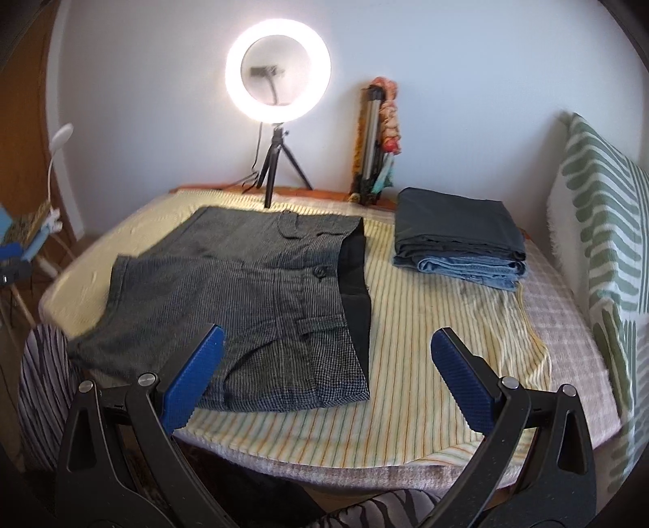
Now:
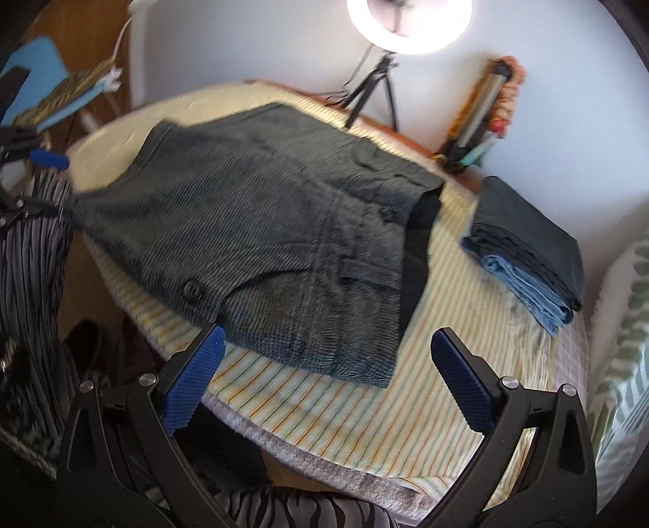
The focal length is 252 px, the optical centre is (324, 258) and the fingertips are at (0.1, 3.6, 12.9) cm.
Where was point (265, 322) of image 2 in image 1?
[259, 387]
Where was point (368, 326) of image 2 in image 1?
[333, 361]
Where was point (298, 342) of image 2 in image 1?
[286, 392]
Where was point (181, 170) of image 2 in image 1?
[151, 297]
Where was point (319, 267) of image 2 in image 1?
[282, 334]
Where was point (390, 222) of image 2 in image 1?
[323, 277]
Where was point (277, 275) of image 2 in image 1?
[254, 352]
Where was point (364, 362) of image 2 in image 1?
[340, 387]
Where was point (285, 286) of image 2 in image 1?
[263, 357]
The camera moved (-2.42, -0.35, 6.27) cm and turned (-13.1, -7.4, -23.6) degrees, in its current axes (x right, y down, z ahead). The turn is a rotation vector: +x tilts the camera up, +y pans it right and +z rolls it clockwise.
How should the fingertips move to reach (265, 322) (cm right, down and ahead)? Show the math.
Match in image 1: (259, 387)
Lens distortion: too large to triangulate
Estimated depth ~ 17.0 cm
Right of the camera ~ -4.2 cm
Down from the camera ~ 4.5 cm
Offset = (right, down, depth) - fingertips = (-4.2, 4.5, 17.0) - (0.1, 3.6, 12.9) = (-4.3, 0.9, 4.1) cm
Is that point where the fingertips would close? no
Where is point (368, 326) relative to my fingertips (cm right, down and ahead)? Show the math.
Match in image 1: (333, 361)
Lens distortion: too large to triangulate
Estimated depth ~ 18.4 cm
Right of the camera ~ 3.3 cm
Down from the camera ~ 5.1 cm
Offset = (right, down, depth) - fingertips = (3.3, 5.1, 18.4) - (0.1, 3.6, 12.9) = (3.2, 1.5, 5.5) cm
Is that point where the fingertips would close? no
